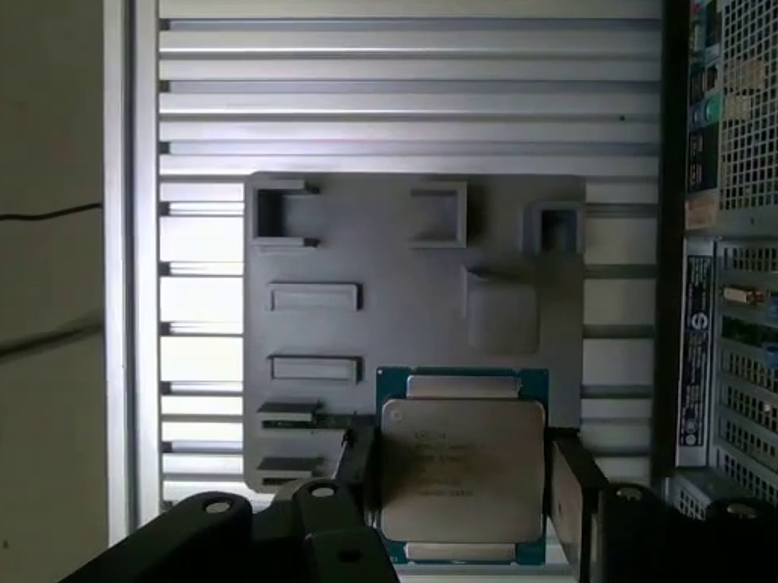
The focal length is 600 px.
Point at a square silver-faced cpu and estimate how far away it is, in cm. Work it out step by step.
Pixel: (463, 471)
Edge pixels: (382, 473), (544, 473)
Span in pixels = 544 - 382 = 162 px
True span ≈ 4.2 cm
Distance from the camera = focal length · true span / span in pixels = 600 · 4.2 / 162 = 15.6 cm
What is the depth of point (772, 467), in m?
0.301
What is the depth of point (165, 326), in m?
0.395
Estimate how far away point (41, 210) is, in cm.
121.4
